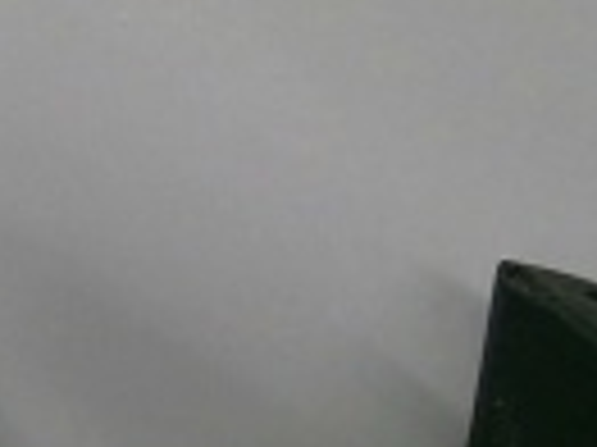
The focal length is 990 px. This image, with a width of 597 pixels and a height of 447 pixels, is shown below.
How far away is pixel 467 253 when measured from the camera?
0.12m

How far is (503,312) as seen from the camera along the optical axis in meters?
0.09

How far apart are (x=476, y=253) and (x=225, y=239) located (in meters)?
0.03

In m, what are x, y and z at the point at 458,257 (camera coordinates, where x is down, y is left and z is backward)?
(0.004, -0.018, -0.123)

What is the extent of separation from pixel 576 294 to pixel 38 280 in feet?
0.19

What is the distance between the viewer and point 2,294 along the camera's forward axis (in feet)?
0.36

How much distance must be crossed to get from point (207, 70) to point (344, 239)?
30 millimetres

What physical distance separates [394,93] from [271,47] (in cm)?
1.7

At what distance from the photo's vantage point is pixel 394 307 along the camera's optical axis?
118mm

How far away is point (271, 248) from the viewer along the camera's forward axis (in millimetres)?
119

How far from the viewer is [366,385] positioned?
112mm

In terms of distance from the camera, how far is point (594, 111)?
13.9cm

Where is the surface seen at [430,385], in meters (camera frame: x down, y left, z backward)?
(0.018, -0.014, -0.114)

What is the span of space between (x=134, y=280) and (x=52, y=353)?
13mm

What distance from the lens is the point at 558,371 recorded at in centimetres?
8.5

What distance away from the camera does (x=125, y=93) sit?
12.8 centimetres

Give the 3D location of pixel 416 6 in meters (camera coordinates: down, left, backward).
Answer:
(-0.030, -0.015, -0.145)
